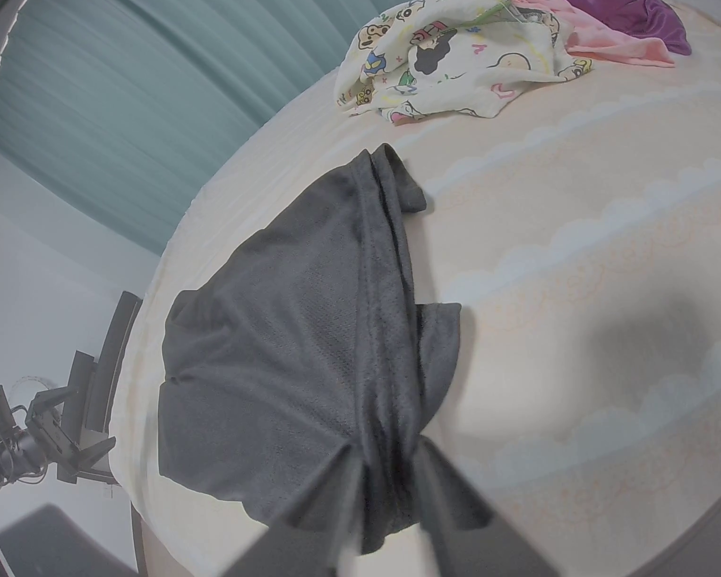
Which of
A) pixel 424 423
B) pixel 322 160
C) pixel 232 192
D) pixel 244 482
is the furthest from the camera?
pixel 232 192

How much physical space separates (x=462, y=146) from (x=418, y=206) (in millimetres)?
58

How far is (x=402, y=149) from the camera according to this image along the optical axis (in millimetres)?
193

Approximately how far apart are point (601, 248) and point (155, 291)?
1026 millimetres

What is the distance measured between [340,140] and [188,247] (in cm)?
53.2

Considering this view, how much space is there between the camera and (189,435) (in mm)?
202

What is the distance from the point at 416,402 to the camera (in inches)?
4.22

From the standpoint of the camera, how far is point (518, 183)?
11.5 cm

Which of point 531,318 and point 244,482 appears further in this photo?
point 244,482

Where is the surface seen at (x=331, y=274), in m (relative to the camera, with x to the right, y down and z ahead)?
(-0.021, -0.010, 0.180)

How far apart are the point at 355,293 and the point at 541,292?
0.109m

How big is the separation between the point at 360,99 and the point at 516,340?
353 mm

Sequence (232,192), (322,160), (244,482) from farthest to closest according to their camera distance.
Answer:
(232,192), (322,160), (244,482)

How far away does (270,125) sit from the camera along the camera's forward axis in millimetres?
857

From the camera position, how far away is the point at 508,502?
0.057 metres

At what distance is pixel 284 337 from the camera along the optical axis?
17.9 cm

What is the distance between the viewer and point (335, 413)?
5.15 inches

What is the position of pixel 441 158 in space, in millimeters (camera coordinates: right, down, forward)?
(56, -94, 159)

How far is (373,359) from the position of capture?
0.404ft

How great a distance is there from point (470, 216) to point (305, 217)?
0.154 meters

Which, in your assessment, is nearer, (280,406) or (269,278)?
(280,406)

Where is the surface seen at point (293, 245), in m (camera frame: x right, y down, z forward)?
(-0.063, -0.040, 0.226)

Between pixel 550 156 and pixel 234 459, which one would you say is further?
pixel 234 459
